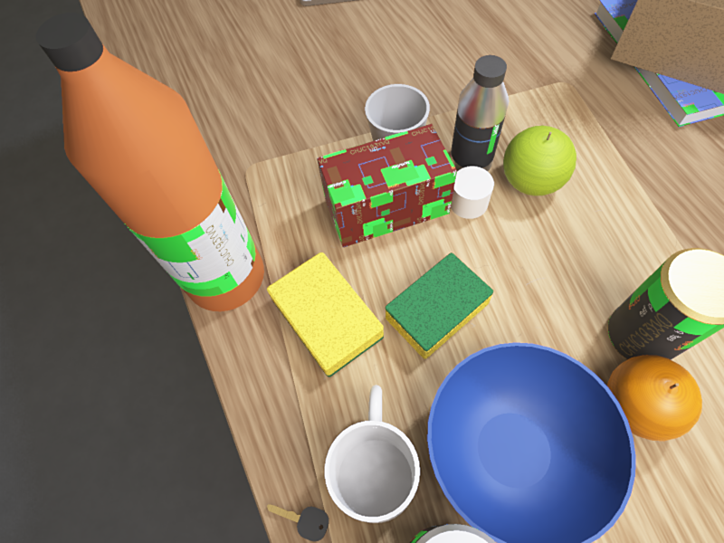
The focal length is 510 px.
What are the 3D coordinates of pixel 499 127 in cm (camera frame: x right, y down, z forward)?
(14.4, -15.1, 53.7)

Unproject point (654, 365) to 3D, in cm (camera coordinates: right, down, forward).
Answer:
(24.7, 7.9, 43.2)

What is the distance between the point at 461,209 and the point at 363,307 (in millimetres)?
163

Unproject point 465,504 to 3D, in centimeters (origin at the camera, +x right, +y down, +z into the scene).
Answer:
(8.4, 19.0, 41.8)

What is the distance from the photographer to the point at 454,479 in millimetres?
436

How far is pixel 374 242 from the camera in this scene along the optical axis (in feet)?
1.874

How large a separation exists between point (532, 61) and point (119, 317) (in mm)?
1066

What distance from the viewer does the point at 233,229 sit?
1.513 feet

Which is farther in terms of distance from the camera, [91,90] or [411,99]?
[411,99]

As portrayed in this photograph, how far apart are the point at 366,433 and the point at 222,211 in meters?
0.224

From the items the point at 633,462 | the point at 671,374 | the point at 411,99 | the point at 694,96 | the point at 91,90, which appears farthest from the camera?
the point at 694,96

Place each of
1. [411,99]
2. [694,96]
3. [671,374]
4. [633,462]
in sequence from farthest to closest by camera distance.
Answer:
[694,96] → [411,99] → [671,374] → [633,462]

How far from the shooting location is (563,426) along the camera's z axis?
0.463 metres

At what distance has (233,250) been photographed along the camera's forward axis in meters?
0.472

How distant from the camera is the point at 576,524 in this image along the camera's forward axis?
1.332 feet

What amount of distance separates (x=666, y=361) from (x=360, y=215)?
1.003ft

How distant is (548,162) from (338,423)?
33.8 centimetres

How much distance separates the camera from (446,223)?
1.895ft

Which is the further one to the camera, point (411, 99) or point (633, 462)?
point (411, 99)

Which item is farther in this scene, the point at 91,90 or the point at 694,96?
the point at 694,96

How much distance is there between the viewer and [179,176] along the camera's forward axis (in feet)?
1.193

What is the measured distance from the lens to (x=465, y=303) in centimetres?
49.9

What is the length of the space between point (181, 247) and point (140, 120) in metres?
0.124
